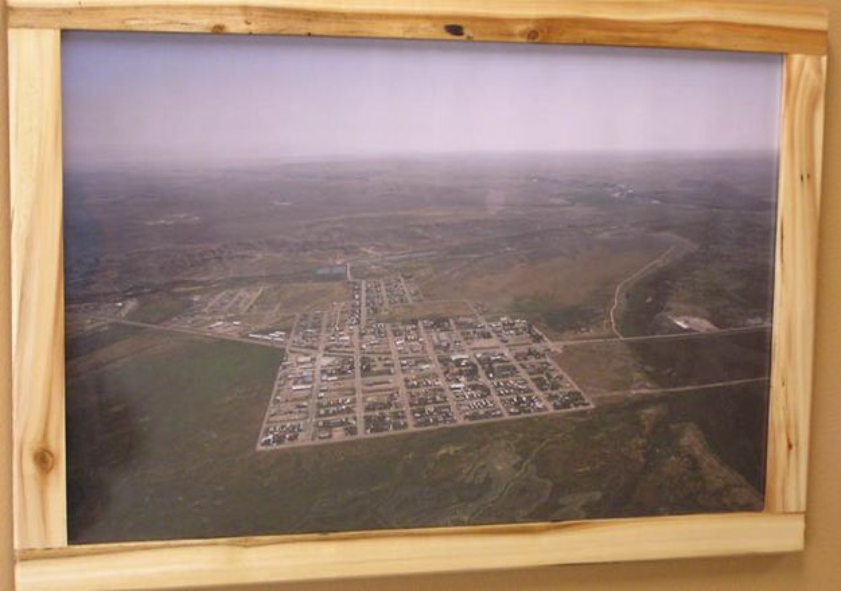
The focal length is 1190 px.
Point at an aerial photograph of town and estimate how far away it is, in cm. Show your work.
Location: (413, 286)
Opposite edges: (69, 291), (769, 275)
Apparent size = √((769 - 69)² + (291 - 275)²) = 700 px
Actual size ≈ 79.0 cm
Depth = focal length · actual size / apparent size = 1190 · 79.0 / 700 = 134.3 cm
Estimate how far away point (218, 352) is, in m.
1.318
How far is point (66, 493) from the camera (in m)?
1.300
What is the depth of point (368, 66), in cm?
132.9
